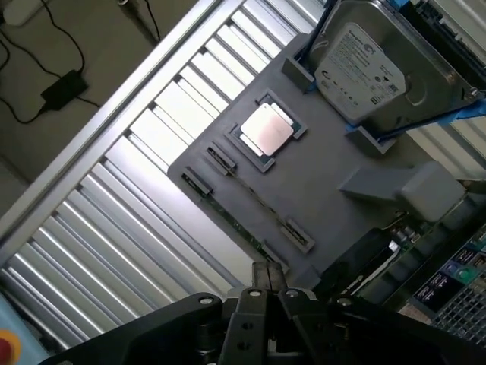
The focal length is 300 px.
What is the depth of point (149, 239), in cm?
32.3
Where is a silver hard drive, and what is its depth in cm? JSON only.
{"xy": [364, 65], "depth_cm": 21.1}
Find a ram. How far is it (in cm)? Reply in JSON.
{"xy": [231, 216], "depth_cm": 31.5}
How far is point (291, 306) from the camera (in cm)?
10.1
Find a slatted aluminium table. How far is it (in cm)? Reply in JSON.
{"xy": [152, 152], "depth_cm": 32.1}
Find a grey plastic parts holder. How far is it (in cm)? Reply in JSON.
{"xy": [334, 176], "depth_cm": 31.1}
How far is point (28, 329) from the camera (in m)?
0.29
